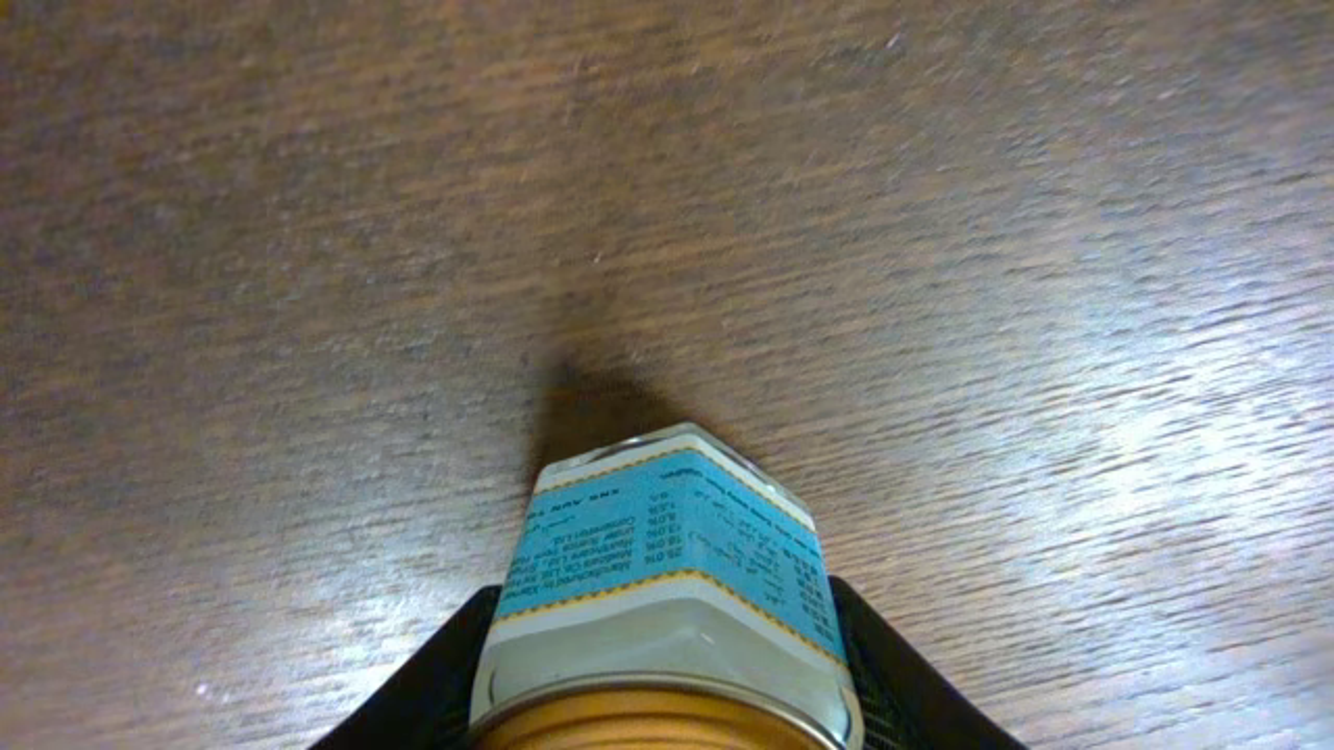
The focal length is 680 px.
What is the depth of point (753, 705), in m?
0.06
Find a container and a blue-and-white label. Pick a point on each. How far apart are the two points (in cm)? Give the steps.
Container: pixel (663, 642), depth: about 6.5 cm
Blue-and-white label: pixel (655, 521), depth: about 7.9 cm
Offset across the image: about 0.9 cm
Depth offset = 7.9 - 6.5 = 1.4 cm
Distance = sqrt(offset across the image^2 + depth offset^2) = sqrt(0.9^2 + 1.4^2) = 1.7 cm
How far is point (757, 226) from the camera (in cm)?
9.4
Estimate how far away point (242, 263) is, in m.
0.09
